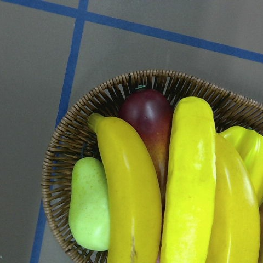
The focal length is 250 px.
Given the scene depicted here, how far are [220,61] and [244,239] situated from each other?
19.7 cm

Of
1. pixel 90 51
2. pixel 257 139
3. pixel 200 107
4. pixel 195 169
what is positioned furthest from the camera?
pixel 90 51

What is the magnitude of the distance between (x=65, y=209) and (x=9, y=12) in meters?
0.222

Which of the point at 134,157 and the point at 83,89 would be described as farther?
the point at 83,89

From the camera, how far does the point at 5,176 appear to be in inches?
11.44

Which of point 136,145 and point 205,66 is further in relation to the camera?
point 205,66

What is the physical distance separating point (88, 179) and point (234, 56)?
219mm

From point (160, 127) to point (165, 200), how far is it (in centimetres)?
6.6

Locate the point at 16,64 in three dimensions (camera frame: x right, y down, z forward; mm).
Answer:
(-128, -74, 279)

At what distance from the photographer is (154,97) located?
245 millimetres

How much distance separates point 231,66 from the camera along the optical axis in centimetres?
30.0

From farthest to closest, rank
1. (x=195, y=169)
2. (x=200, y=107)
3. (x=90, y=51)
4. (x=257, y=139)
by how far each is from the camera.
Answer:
(x=90, y=51), (x=257, y=139), (x=200, y=107), (x=195, y=169)

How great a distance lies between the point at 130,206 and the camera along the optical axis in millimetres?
195

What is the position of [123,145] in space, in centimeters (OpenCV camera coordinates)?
(-0.7, 1.1, 21.0)

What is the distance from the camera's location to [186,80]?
255mm

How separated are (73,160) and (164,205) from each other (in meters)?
0.116

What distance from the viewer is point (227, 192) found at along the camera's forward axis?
0.202m

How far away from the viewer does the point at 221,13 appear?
29.3 centimetres

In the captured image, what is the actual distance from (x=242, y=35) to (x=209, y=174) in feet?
0.640

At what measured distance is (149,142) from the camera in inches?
9.19

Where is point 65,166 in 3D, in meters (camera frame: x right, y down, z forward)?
(-0.070, 0.038, 0.269)

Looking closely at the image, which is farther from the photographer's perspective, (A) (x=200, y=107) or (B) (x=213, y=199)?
(A) (x=200, y=107)

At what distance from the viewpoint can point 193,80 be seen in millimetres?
253
